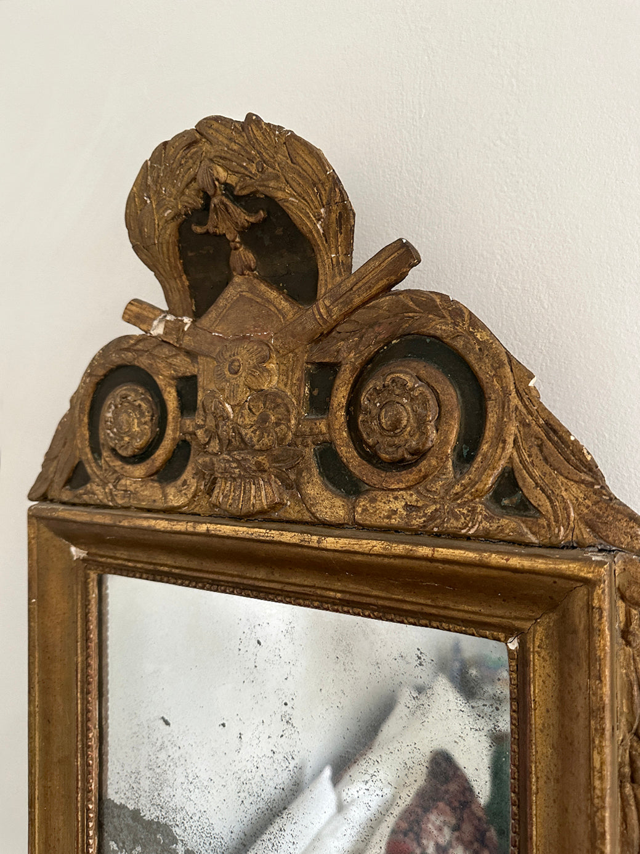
Determine the physical width of the laurel wreath carving.
(1) 109mm (2) 61mm
Answer: 1
Determine the physical width of the carved rosette medallion @ (398, 415).
(1) 63mm (2) 30mm (3) 43mm
Answer: 3
